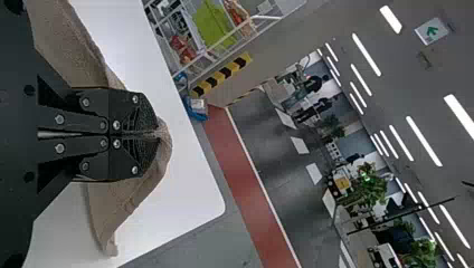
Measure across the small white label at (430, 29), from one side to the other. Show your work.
True size ≈ 20.9 cm
Edge pixels: (427, 23), (437, 39)
Apparent size = √((437 − 427)² + (39 − 23)²) = 19 px
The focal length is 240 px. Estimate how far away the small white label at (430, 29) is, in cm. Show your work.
Distance from the camera = focal length × true size / apparent size = 240 × 20.9 / 19 = 264.0 cm
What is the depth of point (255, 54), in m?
2.501
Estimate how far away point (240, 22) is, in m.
1.797
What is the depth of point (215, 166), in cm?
246.9
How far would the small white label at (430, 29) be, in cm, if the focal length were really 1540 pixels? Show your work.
Distance from the camera = focal length × true size / apparent size = 1540 × 20.9 / 19 = 1694.0 cm
